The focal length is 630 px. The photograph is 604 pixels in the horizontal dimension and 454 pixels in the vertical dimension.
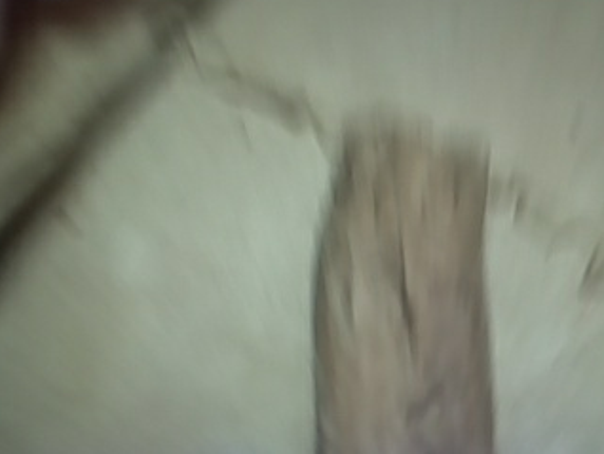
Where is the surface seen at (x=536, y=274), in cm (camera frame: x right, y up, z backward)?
(3.3, -0.6, -8.5)

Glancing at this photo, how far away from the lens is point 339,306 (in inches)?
3.20

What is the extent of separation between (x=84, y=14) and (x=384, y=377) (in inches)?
2.94

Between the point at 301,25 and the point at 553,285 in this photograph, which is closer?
the point at 553,285

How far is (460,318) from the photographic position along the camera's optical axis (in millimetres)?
79

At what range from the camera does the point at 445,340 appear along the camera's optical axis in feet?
0.26

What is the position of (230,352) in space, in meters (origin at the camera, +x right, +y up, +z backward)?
(-0.010, -0.017, -0.086)

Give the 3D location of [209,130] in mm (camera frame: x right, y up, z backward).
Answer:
(-14, 15, -98)

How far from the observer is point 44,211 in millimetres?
96

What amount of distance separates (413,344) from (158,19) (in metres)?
0.07

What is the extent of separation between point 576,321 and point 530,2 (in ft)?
0.17

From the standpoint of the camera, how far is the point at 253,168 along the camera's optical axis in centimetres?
9.5

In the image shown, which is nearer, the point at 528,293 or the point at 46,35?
the point at 528,293

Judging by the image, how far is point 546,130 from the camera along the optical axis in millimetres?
92

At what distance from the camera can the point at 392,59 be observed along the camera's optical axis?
0.327 feet

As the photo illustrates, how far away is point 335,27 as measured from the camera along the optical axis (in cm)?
10.3

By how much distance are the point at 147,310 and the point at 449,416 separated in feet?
0.14

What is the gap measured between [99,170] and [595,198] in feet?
0.24

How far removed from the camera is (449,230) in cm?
8.3
